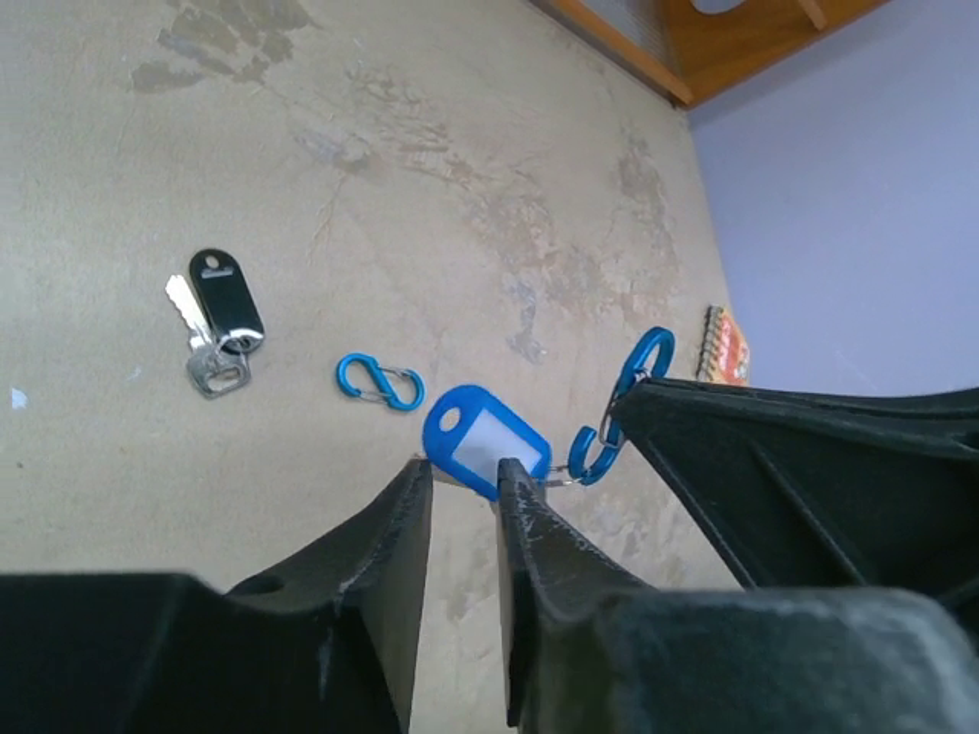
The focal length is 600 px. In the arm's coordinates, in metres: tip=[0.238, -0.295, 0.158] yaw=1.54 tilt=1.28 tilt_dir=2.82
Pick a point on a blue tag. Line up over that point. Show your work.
Blue tag: at (487, 439)
Spot straight below the gripper: (464, 472)
Gap right in the picture ≈ -0.001 m
Gap up in the picture ≈ 0.007 m
Picture right, in the arm's axes = (cos(yaw), sin(yaw)) = (cos(1.54), sin(1.54)) = (0.031, 1.000)
Picture up, in the arm's axes = (-sin(yaw), cos(yaw)) = (-1.000, 0.031)
Move = gap right × picture right + gap up × picture up = -0.001 × (0.031, 1.000) + 0.007 × (-1.000, 0.031) = (-0.007, -0.001) m
Goal = tip + move = (0.238, -0.295) + (-0.007, -0.001) = (0.231, -0.296) m
Distance to move = √((-0.007)² + (-0.001)²) = 0.007 m
Lined up before the move (within 0.02 m)? 0.007 < 0.02, so yes
